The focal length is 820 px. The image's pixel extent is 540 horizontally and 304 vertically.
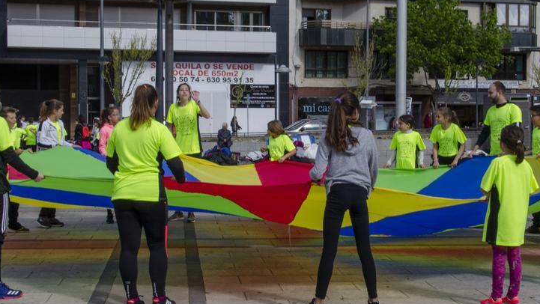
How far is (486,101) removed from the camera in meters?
40.5

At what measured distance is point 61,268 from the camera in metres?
8.91

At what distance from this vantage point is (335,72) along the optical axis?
173 ft

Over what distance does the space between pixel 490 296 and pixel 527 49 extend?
2423 cm

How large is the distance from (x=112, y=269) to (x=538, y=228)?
6.30m

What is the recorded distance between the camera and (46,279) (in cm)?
829

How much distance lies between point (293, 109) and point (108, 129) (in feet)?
124

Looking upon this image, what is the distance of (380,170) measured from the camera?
10550 millimetres

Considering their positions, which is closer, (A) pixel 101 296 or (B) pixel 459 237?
(A) pixel 101 296

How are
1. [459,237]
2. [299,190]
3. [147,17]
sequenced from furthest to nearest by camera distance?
[147,17] > [459,237] > [299,190]

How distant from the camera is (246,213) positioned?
825 centimetres

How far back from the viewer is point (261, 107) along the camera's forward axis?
4984cm

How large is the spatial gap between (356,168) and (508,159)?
1501mm

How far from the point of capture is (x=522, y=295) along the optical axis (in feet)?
25.4

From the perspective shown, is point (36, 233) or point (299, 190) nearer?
point (299, 190)

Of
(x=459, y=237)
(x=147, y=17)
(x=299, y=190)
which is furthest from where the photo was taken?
(x=147, y=17)

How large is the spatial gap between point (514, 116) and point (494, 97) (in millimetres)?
362

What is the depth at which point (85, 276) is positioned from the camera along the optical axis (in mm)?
8460

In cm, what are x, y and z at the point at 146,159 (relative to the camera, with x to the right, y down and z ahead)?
(-102, 6, 674)

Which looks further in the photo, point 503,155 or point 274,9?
point 274,9

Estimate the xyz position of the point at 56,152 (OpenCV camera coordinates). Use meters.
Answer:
(-2.66, 0.00, 10.11)

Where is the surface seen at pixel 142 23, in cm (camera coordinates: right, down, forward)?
(-747, -753, 4757)

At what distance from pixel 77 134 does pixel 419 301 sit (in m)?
15.1
